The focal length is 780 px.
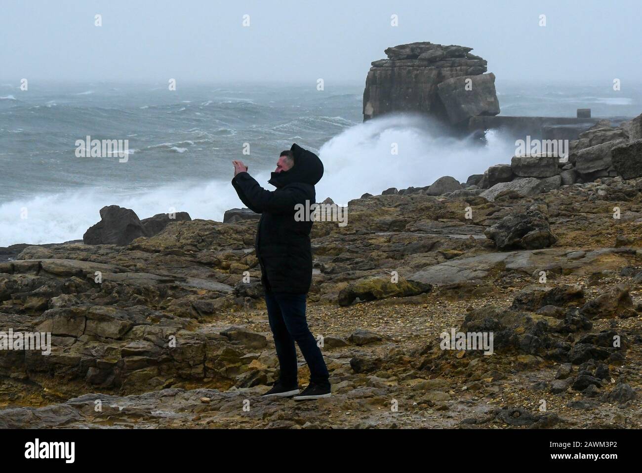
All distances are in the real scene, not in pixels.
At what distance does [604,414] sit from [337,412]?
1.65m

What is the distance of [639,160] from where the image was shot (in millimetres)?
14656

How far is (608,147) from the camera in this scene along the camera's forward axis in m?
17.1

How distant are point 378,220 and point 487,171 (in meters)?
5.53

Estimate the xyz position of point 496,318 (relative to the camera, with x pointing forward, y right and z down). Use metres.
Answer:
(6.74, 1.51, 0.70)

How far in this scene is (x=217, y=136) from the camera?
55875mm

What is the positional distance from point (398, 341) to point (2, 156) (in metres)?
39.3

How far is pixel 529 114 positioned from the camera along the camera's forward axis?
78.8 metres

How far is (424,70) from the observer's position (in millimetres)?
47844

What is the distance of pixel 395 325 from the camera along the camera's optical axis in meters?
8.02

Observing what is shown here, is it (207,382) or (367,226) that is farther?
(367,226)

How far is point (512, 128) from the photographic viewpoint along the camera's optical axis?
145ft

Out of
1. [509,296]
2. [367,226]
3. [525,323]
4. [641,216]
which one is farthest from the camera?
[367,226]

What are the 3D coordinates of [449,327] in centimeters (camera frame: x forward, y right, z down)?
(751, 123, 87)

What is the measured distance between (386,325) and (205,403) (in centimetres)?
279

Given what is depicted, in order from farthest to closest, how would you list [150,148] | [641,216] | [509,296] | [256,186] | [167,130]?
[167,130], [150,148], [641,216], [509,296], [256,186]

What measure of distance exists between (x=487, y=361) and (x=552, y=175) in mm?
12347

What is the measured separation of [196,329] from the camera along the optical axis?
27.6ft

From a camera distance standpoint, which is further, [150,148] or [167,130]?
[167,130]

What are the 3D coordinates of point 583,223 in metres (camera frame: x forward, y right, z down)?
(11.75, 3.94, -0.19)

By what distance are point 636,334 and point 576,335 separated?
457 mm

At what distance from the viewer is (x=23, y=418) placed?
16.8 feet

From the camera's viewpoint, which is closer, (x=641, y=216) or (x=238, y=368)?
(x=238, y=368)
